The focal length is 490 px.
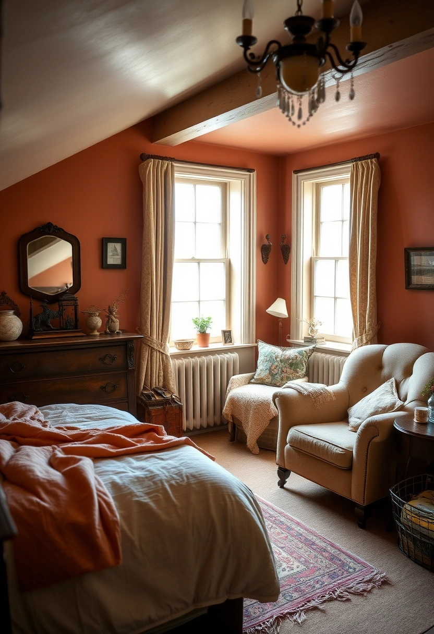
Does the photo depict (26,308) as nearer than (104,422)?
No

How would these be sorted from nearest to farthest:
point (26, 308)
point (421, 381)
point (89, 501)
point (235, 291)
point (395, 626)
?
1. point (89, 501)
2. point (395, 626)
3. point (421, 381)
4. point (26, 308)
5. point (235, 291)

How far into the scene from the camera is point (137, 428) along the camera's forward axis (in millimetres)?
2559

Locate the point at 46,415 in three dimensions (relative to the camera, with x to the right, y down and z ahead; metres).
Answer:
(-1.01, 0.58, 2.89)

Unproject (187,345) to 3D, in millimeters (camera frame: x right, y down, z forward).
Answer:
(-288, 278, 4789)

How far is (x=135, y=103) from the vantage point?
3.01m

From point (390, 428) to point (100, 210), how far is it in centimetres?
293

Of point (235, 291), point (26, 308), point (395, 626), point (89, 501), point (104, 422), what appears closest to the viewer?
point (89, 501)

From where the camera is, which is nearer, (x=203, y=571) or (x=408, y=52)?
(x=203, y=571)

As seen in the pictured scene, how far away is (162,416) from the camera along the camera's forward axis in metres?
4.12

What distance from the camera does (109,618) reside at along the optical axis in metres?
1.72

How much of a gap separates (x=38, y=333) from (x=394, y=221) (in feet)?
10.3

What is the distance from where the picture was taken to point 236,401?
14.8ft

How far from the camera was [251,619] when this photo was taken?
7.63 ft

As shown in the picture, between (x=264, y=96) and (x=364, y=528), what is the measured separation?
2.77m

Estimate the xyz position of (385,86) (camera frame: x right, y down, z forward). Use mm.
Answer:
(1108, -1516, 3219)

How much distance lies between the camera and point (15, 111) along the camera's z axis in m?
1.57

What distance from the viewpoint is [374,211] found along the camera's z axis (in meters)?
4.34

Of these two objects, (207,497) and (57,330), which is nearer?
(207,497)

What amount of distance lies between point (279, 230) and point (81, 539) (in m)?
4.31

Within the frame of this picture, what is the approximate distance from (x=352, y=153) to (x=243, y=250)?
55.7 inches

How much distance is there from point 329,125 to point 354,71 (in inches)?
62.6

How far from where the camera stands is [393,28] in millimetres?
2242
